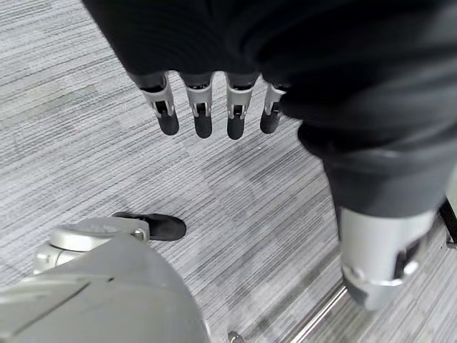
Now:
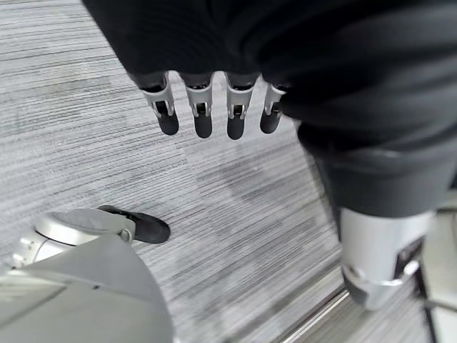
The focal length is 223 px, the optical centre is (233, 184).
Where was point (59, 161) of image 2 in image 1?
[65, 178]
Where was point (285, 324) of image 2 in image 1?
[318, 295]
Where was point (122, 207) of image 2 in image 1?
[134, 211]
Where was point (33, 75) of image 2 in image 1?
[21, 98]
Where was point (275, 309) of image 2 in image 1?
[305, 282]
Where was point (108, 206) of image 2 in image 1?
[120, 213]
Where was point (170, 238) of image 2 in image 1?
[187, 232]
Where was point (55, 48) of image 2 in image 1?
[36, 67]
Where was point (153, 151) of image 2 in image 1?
[153, 150]
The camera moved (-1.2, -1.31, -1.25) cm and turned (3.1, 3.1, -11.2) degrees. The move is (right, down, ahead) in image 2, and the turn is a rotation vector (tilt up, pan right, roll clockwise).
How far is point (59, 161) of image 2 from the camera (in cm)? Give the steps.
Match in image 1: (65, 178)
Lens distortion: small
Corrected for the turn = (65, 178) rotated by (-3.1, -3.1, 11.2) degrees = (50, 155)
Parallax in x = 50 - 59 = -9 px, too small to triangulate
Depth: about 52.6 cm
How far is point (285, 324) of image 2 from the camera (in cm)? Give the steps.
Match in image 1: (318, 295)
Lens distortion: small
Corrected for the turn = (318, 295) rotated by (-3.1, -3.1, 11.2) degrees = (282, 322)
Parallax in x = 282 - 285 = -3 px, too small to triangulate
Depth: about 76.3 cm
